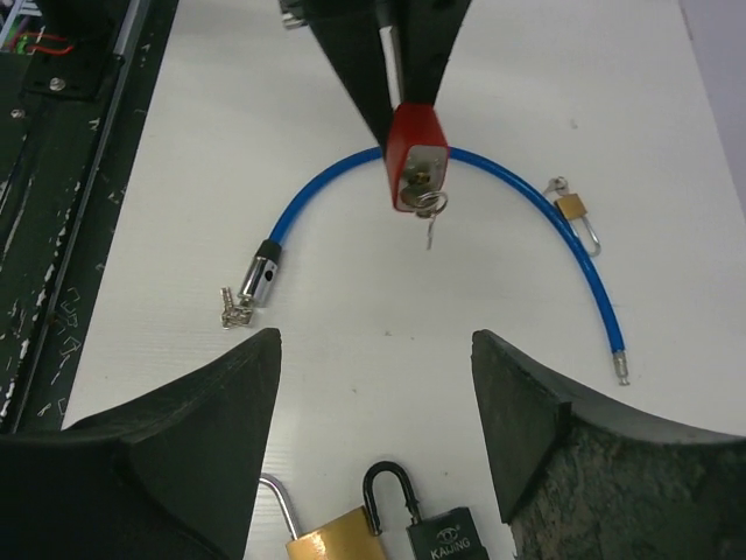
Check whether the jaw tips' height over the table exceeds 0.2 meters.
yep
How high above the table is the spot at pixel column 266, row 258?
0.022 meters
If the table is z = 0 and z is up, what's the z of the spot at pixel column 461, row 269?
0.000 meters
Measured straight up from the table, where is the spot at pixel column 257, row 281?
0.021 meters
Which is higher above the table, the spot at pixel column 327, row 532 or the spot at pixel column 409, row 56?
the spot at pixel column 409, row 56
